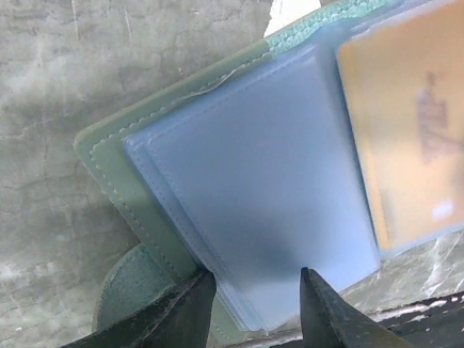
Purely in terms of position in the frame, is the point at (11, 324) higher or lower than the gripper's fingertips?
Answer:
lower
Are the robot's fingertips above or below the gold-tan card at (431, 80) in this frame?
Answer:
below
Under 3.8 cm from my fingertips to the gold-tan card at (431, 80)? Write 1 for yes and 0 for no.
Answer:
0
